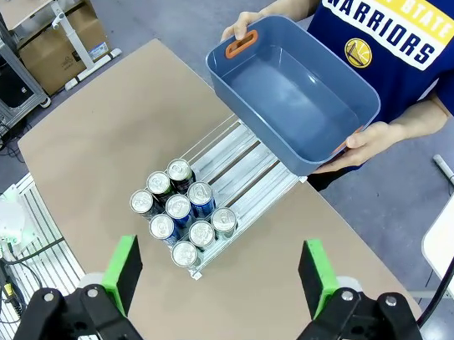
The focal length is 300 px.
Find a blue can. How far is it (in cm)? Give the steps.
Location: (162, 229)
Edges: (156, 238), (172, 222)
Size in pixels = √((172 - 156)² + (238 - 222)²) = 23 px
Real size ≈ 4.7 cm
Distance from the camera = focal length × real size / size in pixels = 300 × 4.7 / 23 = 61.3 cm
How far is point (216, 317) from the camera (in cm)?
64.8
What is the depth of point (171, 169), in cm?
66.1
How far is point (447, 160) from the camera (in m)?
1.67
